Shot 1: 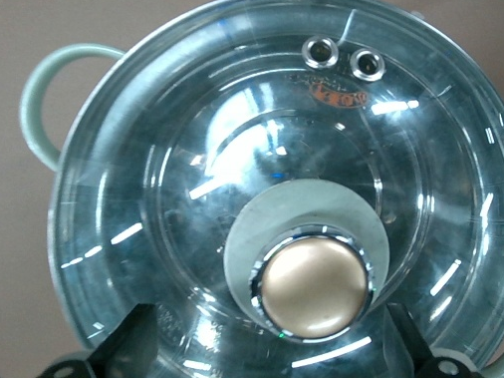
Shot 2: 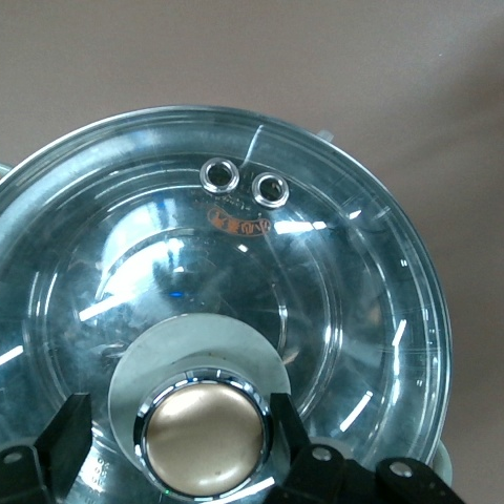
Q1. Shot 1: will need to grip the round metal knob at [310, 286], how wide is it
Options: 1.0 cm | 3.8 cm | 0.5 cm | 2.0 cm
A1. 3.8 cm

